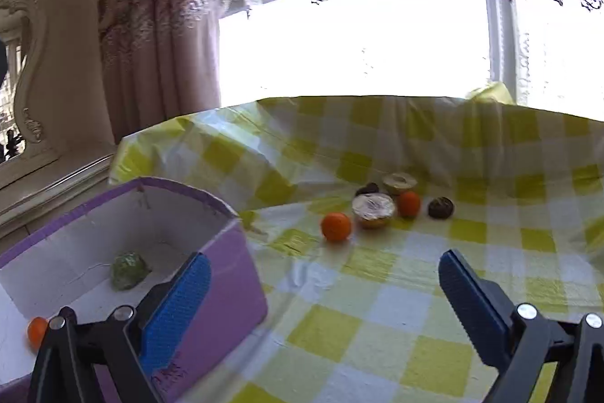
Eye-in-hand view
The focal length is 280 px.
So how far is the yellow checked cloth near (362,369) from the small orange fruit near (335,224), in centimeters?
=> 19.8 centimetres
How about the small orange fruit near (335,224), does it exceed 5.8 centimetres across? (Y/N)
=> N
